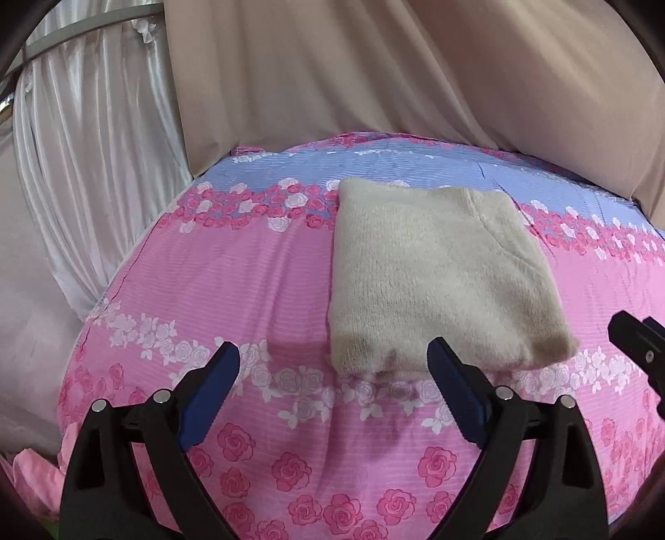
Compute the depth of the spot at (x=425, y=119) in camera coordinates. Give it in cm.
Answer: I'd say 48.1 centimetres.
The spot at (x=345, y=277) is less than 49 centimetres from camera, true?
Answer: yes
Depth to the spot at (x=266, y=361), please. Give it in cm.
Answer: About 21.5 centimetres from the camera.
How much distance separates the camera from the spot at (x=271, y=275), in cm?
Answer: It's about 27.6 centimetres away.
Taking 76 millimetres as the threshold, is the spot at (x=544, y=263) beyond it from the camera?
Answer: yes
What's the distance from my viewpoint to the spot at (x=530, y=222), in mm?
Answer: It's roughly 315 millimetres from the lens.
